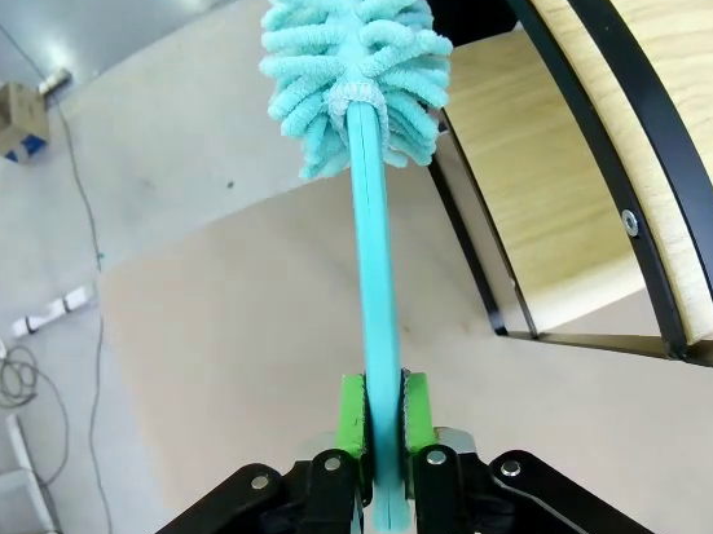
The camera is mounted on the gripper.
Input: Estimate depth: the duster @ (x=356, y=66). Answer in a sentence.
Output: From the viewpoint of this photo, the duster @ (x=356, y=66) is 14.1cm away.
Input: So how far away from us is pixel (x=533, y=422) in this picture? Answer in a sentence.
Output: The estimated depth of pixel (x=533, y=422) from the camera is 41.5cm.
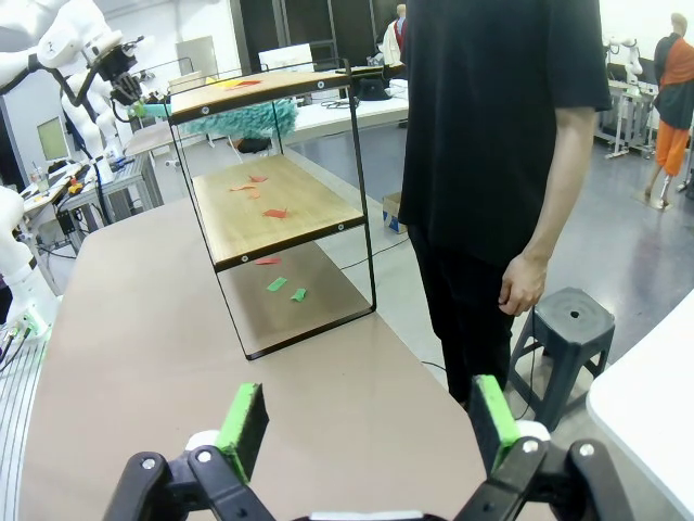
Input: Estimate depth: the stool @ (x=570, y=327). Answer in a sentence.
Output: From the viewpoint of this photo, the stool @ (x=570, y=327) is 103.6cm away.
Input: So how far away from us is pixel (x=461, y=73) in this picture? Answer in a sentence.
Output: The estimated depth of pixel (x=461, y=73) from the camera is 53.6cm.
